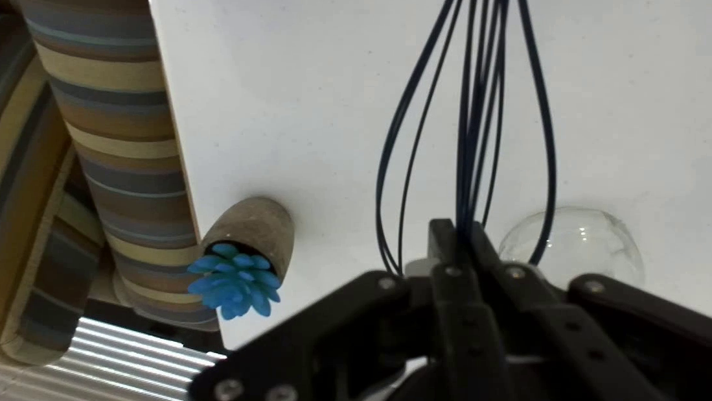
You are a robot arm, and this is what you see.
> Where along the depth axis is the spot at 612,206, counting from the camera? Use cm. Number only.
29.6
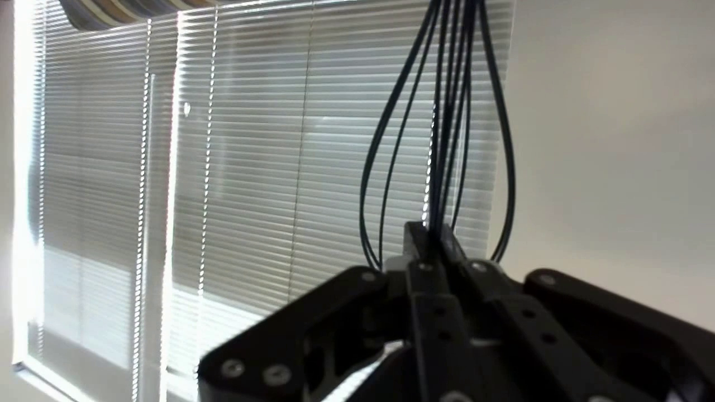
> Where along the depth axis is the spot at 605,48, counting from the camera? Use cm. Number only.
78.0
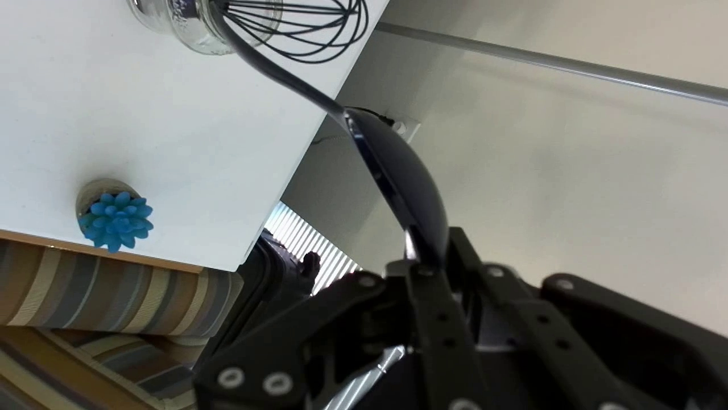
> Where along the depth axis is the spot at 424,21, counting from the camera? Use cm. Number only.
107.9
